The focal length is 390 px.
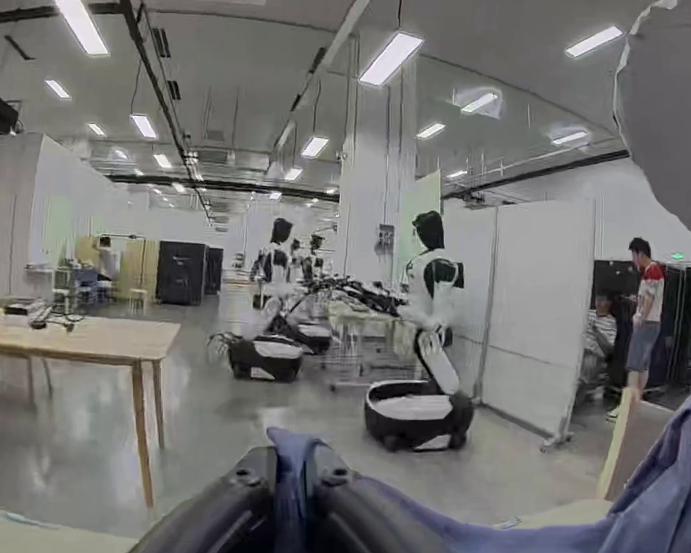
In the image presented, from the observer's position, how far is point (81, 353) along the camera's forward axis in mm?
1218

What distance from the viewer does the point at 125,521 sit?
1230 millimetres

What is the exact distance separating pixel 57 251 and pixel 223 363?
14.749 feet

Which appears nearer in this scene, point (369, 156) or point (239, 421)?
point (239, 421)

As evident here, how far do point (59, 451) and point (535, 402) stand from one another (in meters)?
3.266

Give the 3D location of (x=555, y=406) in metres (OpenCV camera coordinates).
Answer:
(1.591, 0.945, 2.543)

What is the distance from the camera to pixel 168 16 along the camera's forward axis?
5.046 meters

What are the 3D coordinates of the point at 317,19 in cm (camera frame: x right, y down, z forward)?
(-31.5, -410.7, 532.1)

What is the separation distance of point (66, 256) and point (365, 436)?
6.667 meters

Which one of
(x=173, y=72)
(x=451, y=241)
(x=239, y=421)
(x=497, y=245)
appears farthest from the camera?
(x=173, y=72)

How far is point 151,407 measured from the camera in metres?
2.546

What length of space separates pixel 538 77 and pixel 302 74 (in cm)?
466.0

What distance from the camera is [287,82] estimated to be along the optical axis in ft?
23.883

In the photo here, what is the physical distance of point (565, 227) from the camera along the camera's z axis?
260.5 centimetres

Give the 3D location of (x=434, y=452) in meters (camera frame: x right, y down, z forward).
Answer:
(0.608, 1.140, 2.346)

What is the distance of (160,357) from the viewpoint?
133.0 cm

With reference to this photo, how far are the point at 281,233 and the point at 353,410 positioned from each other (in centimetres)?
177.5

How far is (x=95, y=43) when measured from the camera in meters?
3.080

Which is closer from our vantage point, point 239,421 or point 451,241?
point 239,421

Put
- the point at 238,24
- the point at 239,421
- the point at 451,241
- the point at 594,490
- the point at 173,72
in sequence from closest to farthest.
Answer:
the point at 594,490 < the point at 239,421 < the point at 451,241 < the point at 238,24 < the point at 173,72

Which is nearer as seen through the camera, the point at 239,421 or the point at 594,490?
the point at 594,490

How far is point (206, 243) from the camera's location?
7.619 m

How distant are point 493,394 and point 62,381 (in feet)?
12.221
